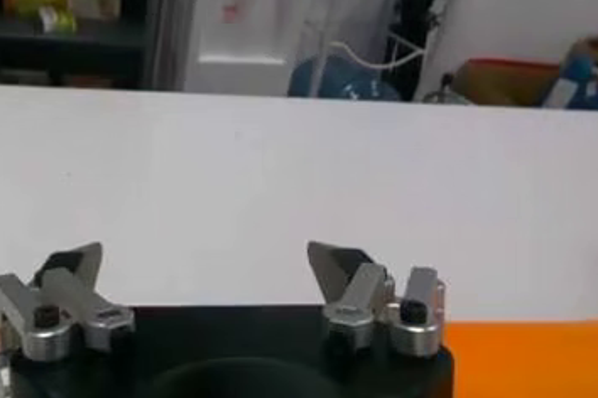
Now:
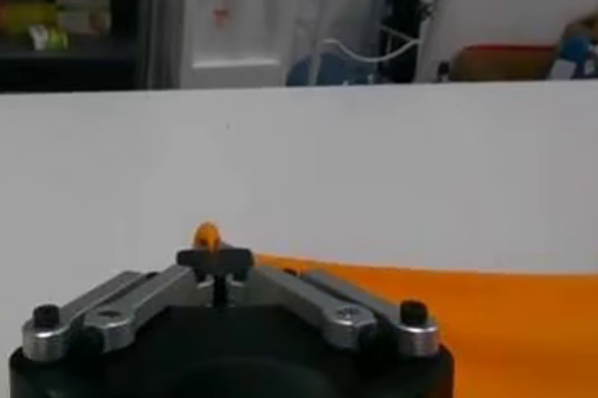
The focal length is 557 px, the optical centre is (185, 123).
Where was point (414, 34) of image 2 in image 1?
[421, 44]
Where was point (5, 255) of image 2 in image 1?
[19, 249]
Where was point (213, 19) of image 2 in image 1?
[222, 14]
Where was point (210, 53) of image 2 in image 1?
[216, 47]
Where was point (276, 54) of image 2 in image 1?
[282, 54]
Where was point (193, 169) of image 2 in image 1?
[201, 175]
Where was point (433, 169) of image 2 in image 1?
[432, 192]
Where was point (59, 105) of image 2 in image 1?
[74, 101]
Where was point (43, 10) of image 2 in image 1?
out of view
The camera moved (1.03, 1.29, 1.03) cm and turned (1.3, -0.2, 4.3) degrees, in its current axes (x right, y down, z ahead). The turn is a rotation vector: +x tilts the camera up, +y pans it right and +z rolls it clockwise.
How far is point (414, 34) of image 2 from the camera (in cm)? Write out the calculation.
In image 1: (421, 44)
Lens distortion: small
Without the rotation = (421, 44) rotated by (-1.3, 0.2, -4.3) degrees = (416, 39)
Shift in y = 39 - 34 = 5 px, too small to triangulate
Estimated depth ≈ 165.7 cm
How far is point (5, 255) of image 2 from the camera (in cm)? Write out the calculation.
In image 1: (19, 249)
Lens distortion: small
Without the rotation = (19, 249) rotated by (-1.3, 0.2, -4.3) degrees = (31, 274)
Shift in x = 31 - 5 = 26 px
Pixels from centre = 31 - 185 = -154 px
Depth = (focal length * move right - pixels from centre * move ahead) / shift = (557 * 1.03 - (-154) * 1.03) / 26 = (573.71 - (-158.62)) / 26 = 732.33 / 26 = 28.2 cm
